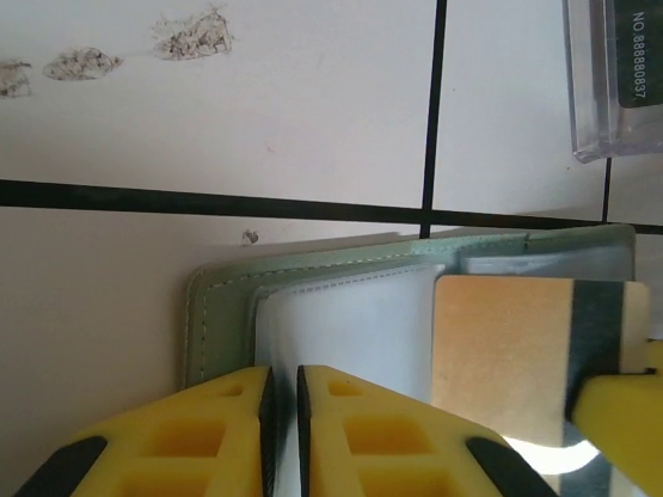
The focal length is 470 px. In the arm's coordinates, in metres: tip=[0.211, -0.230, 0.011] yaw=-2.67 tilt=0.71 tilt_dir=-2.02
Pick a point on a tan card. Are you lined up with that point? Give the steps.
Tan card: pixel (499, 343)
Going straight down, the gripper lands at: (281, 384)
Gap right in the image ≈ 0.059 m
Gap up in the image ≈ 0.000 m
Image right, in the arm's axes = (cos(yaw), sin(yaw)) = (cos(-2.67), sin(-2.67)) = (-0.891, -0.454)
Image up, in the arm's axes = (-sin(yaw), cos(yaw)) = (0.454, -0.891)
Move = gap right × image right + gap up × image up = 0.059 × (-0.891, -0.454) + 0.000 × (0.454, -0.891) = (-0.053, -0.027) m
Target = tip + move = (0.211, -0.230) + (-0.053, -0.027) = (0.158, -0.257) m
Distance to move = √((-0.053)² + (-0.027)²) = 0.059 m
Lined up (within 0.02 m)? 0.059 ≥ 0.02, so no
